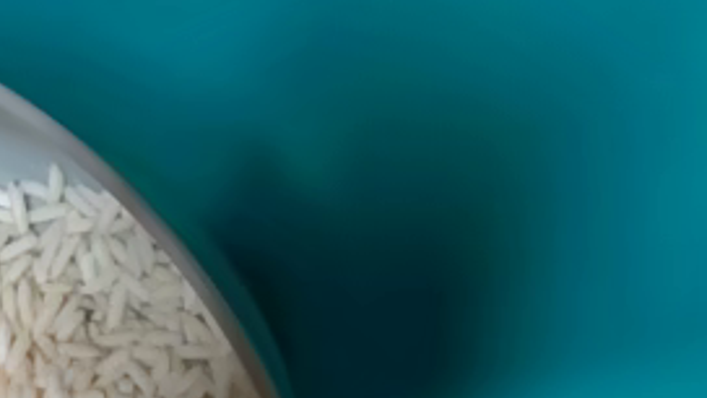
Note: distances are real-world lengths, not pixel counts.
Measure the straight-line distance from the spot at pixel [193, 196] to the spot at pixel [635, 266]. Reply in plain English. Estimated: 6.2 cm.
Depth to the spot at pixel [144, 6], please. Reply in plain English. Around 11.8 cm.
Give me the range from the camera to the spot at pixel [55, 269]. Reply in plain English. That's 11.0 cm.
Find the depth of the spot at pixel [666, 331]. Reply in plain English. It's roughly 11.8 cm from the lens.
